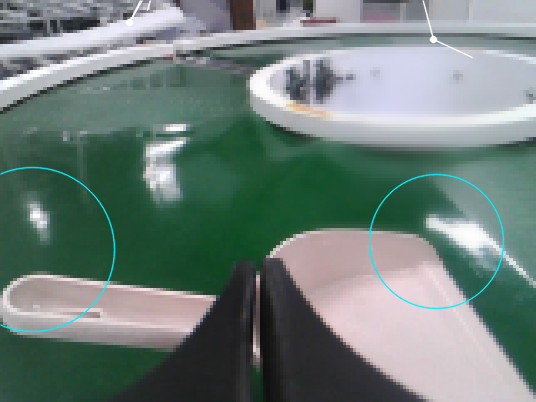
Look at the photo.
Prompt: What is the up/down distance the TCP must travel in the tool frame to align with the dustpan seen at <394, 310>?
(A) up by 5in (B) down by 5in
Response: B

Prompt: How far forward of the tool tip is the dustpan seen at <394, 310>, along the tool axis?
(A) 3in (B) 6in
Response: B

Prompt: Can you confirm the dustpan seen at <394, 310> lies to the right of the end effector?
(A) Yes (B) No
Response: A

